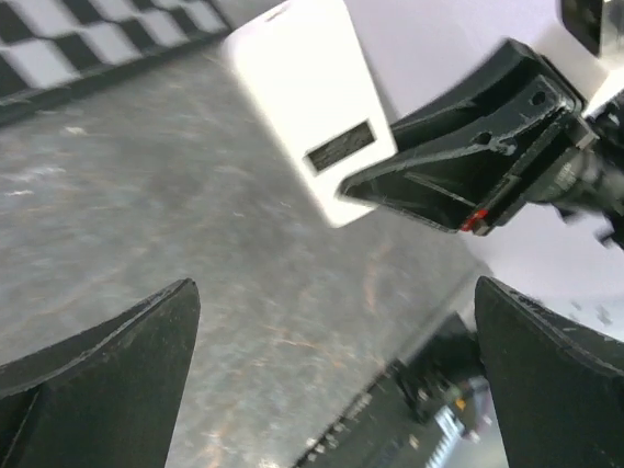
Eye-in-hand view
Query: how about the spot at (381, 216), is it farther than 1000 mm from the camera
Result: no
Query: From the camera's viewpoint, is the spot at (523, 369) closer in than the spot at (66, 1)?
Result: yes
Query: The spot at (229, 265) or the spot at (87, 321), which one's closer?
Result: spot at (87, 321)
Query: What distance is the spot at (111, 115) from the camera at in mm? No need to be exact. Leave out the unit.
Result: 416
